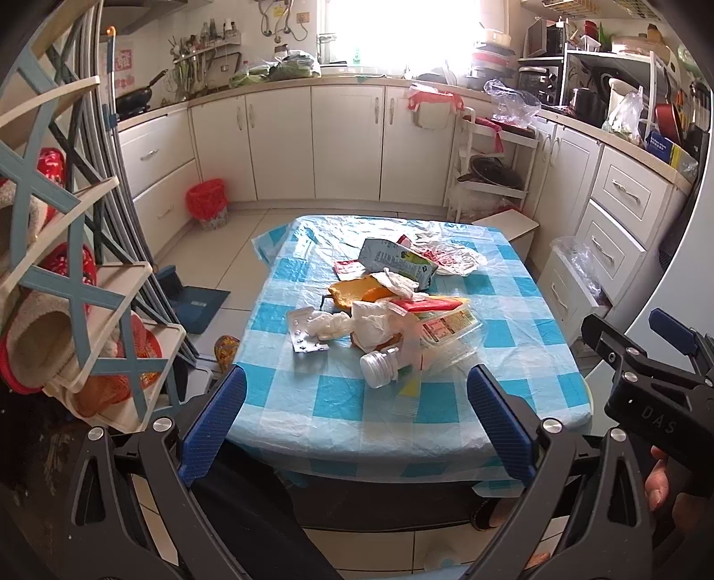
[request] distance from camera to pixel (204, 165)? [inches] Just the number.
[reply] 54.1
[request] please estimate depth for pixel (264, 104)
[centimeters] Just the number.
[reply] 115.0
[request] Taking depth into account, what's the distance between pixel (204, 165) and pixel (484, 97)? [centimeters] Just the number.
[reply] 162.9
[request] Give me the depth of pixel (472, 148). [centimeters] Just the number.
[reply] 118.5
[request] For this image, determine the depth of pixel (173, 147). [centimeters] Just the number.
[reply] 110.8
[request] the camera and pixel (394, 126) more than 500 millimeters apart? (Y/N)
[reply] Y
